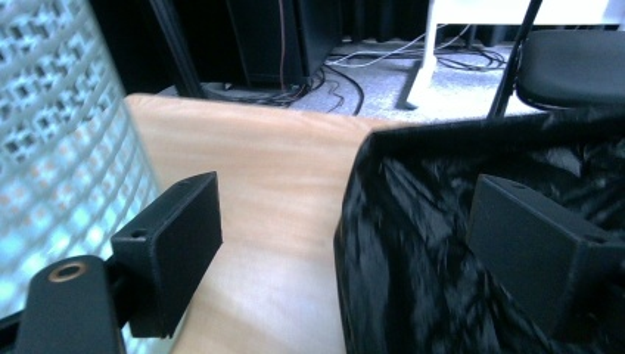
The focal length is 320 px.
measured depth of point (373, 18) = 192.4 centimetres
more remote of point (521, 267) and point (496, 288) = point (496, 288)
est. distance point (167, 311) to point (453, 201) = 23.6 centimetres
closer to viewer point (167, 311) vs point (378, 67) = point (167, 311)
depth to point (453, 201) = 25.5 centimetres
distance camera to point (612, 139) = 25.2 centimetres
